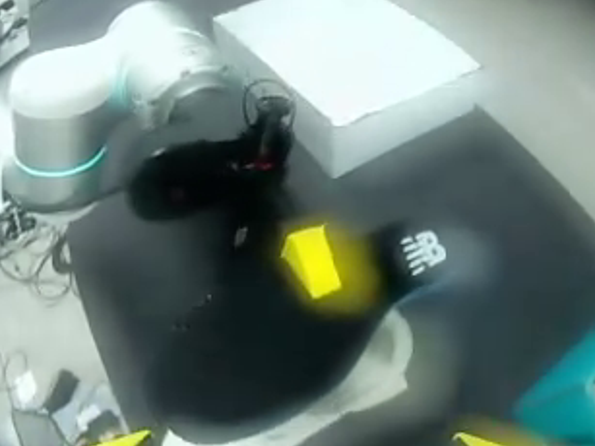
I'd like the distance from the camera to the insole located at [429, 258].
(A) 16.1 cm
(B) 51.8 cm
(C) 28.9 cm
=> C
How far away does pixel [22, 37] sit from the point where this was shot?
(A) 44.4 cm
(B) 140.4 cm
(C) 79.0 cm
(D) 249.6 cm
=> D
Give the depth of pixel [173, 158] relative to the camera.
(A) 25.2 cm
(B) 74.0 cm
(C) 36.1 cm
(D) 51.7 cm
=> A
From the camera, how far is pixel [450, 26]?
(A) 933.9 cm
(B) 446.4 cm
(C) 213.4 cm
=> C
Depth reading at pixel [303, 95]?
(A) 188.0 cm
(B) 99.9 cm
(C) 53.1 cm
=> C
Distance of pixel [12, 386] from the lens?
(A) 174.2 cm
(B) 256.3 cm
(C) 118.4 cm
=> C
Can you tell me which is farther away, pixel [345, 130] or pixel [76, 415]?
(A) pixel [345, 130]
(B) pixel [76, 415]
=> B
